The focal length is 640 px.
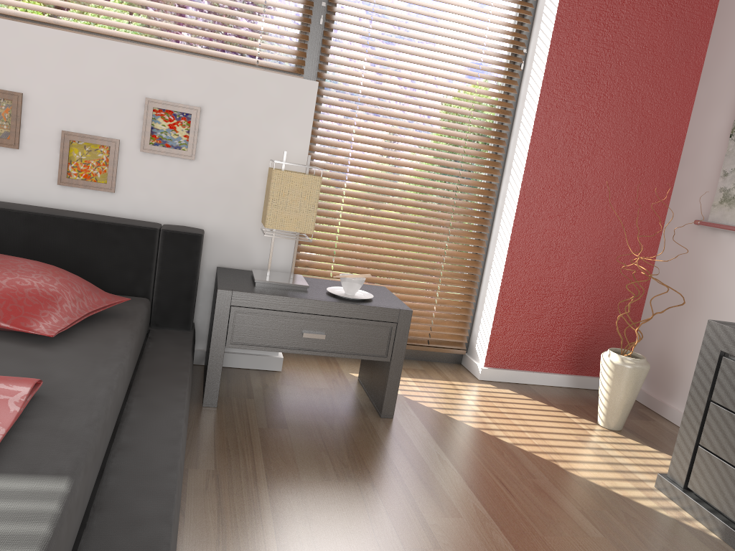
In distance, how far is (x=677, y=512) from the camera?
2.02 m

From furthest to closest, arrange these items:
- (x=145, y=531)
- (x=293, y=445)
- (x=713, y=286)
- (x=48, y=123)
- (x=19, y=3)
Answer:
(x=713, y=286) > (x=19, y=3) > (x=48, y=123) > (x=293, y=445) > (x=145, y=531)

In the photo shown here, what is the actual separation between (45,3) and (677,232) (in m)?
2.91

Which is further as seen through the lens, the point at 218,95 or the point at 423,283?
the point at 423,283

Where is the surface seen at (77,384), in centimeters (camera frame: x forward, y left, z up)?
(147, 67, -25)

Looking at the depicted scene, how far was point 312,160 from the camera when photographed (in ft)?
9.47

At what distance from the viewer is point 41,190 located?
2.36 metres

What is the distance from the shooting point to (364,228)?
2955mm

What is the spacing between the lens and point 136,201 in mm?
2447

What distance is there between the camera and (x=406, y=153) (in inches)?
118

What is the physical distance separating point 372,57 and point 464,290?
1.18m

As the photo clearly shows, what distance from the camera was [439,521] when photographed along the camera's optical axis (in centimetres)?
173

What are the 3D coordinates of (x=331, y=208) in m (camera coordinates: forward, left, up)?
(2.90, 0.16, 0.31)

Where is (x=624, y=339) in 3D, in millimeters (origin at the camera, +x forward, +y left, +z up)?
(3207, -1293, -324)

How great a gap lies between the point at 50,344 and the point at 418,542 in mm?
1091

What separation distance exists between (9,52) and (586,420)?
2.66m

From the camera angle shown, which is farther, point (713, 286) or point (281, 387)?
point (713, 286)

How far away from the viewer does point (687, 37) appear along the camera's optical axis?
2.95 m

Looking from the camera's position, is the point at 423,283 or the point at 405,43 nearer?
the point at 405,43

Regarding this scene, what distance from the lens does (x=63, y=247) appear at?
2.24 metres

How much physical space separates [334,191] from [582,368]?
1516 millimetres

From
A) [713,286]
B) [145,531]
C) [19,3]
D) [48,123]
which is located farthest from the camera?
[713,286]

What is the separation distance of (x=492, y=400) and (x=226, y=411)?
1185 millimetres
